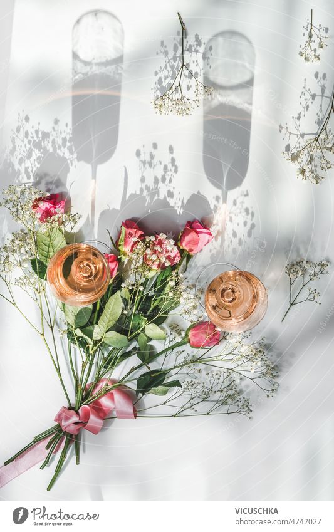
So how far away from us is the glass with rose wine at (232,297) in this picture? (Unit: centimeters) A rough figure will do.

89 centimeters.

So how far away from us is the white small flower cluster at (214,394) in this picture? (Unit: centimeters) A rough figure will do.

93 centimeters.

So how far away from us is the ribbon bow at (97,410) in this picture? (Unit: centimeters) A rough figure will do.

92 centimeters.

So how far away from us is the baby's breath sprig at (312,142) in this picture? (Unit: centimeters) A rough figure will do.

93 centimeters.

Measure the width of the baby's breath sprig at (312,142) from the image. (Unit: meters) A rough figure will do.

0.07 meters.

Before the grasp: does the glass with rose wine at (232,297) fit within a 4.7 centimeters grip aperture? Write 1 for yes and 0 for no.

0

